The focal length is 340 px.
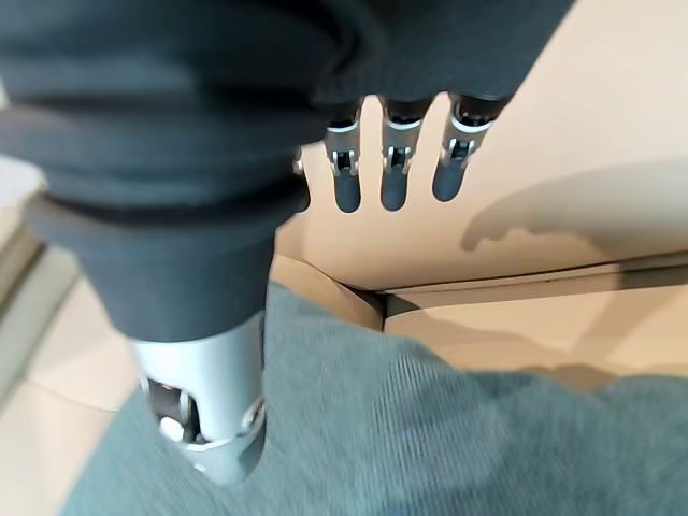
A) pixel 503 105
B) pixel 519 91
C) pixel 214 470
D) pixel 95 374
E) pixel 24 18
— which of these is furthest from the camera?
pixel 95 374

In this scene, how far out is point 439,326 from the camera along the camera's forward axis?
31.8 cm

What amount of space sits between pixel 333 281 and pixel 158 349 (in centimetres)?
33.5

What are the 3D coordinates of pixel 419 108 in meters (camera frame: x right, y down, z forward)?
(0.032, -0.059, 0.120)

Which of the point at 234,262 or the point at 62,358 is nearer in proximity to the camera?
the point at 234,262

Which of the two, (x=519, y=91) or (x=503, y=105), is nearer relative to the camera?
(x=503, y=105)

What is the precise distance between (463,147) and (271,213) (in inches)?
4.82

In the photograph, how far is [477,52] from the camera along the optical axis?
66 mm

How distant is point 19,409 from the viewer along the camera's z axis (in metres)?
0.303

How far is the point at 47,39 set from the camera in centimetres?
3.4

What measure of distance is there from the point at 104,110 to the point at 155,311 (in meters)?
0.021

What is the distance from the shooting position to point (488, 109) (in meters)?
0.112

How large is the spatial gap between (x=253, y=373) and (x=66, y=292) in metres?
0.387

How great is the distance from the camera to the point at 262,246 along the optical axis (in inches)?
1.71

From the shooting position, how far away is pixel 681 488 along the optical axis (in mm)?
106

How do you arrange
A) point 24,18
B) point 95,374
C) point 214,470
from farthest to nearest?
point 95,374
point 214,470
point 24,18

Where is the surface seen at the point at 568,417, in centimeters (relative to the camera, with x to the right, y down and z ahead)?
(9.1, 5.4, 13.0)

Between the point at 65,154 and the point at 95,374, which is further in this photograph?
the point at 95,374

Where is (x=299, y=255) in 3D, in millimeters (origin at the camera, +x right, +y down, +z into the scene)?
(-33, -24, 382)

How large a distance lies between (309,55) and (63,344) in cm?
37.8

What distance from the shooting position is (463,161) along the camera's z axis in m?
0.154

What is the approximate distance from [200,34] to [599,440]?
6.38 inches

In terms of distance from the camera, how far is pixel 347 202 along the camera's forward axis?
0.589ft
